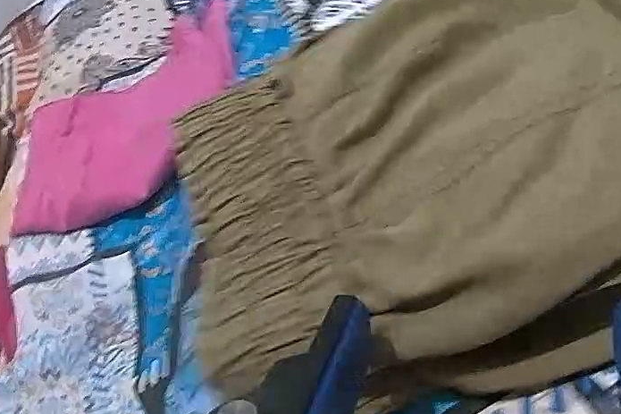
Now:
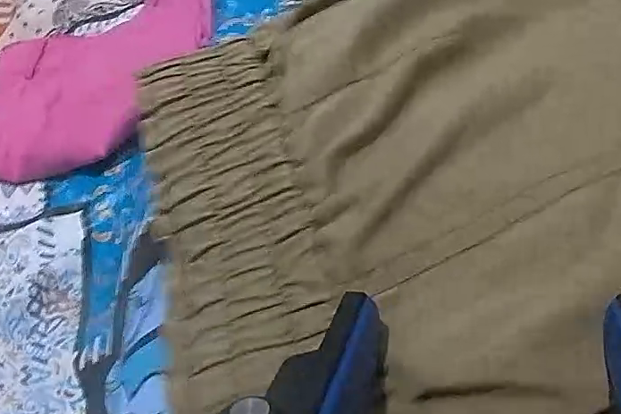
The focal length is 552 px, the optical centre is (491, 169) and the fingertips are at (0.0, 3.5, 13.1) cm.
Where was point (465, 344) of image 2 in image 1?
[471, 303]
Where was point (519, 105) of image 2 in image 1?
[510, 103]
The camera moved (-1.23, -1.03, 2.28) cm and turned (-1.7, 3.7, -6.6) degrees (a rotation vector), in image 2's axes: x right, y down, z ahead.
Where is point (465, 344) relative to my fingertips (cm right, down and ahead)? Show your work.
Match in image 1: (471, 303)
Lens distortion: small
Corrected for the turn = (471, 303) rotated by (1.7, -3.7, 6.6) degrees = (421, 281)
Disparity in y = 281 - 344 = -63 px
Pixels from centre = 281 - 169 = 112 px
Depth = (focal length * move down - pixels from centre * move ahead) / disparity = (552 * (-1.03) - 112 * 2.28) / (-63) = (-568.56 - 255.36) / (-63) = -823.92 / (-63) = 13.1 cm
Right of the camera ≈ -0.7 cm
Down from the camera ≈ 4.3 cm
Offset = (right, down, depth) - fingertips = (-0.7, 4.3, 13.1) - (0.0, 3.5, 13.1) = (-0.7, 0.8, 0.0) cm
If I closed now, would that point be between the fingertips? yes
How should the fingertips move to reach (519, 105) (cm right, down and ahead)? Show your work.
Match in image 1: (510, 103)
Lens distortion: small
Corrected for the turn = (510, 103) rotated by (1.7, -3.7, 6.6) degrees = (483, 87)
Disparity in x = 483 - 519 = -36 px
Pixels from centre = 483 - 491 = -8 px
Depth = (focal length * move right - pixels from centre * move ahead) / disparity = (552 * (-1.23) - (-8) * 2.28) / (-36) = (-678.96 - (-18.24)) / (-36) = -660.72 / (-36) = 18.4 cm
Right of the camera = (x - centre x) * depth / focal length = (519 - 491) * 18.4 / 552 = 0.9 cm
Down from the camera = (y - centre y) * depth / focal length = (105 - 169) * 18.4 / 552 = -2.1 cm
Offset = (right, down, depth) - fingertips = (0.9, -2.1, 18.4) - (0.0, 3.5, 13.1) = (0.9, -5.6, 5.3) cm
If I closed now, would that point be between the fingertips? no
